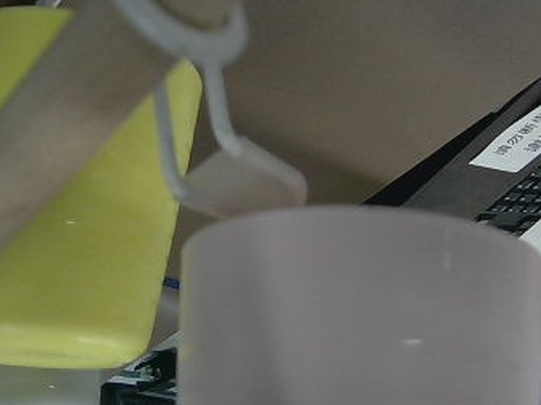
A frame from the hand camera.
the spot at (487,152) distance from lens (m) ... 0.519
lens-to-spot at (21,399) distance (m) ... 0.215
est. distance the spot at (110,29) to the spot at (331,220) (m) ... 0.046
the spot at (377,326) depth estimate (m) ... 0.111
